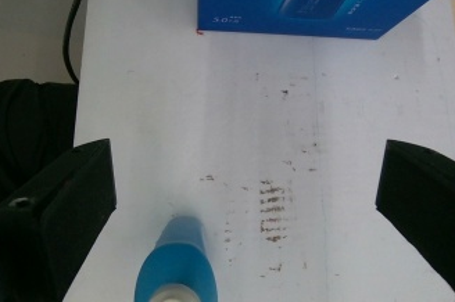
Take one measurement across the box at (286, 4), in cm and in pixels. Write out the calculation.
Physical span ≈ 24.2 cm
Endpoints: (199, 4), (423, 4)
Span in the image = 423 - 199 = 224 px
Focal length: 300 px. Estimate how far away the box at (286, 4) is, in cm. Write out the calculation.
Distance from the camera = focal length * physical span / span in the image = 300 * 24.2 / 224 = 32.4 cm
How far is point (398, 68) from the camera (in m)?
0.401
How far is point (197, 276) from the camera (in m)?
0.182
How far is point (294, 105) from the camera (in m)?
0.383
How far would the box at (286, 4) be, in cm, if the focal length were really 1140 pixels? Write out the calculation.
Distance from the camera = focal length * physical span / span in the image = 1140 * 24.2 / 224 = 123.2 cm
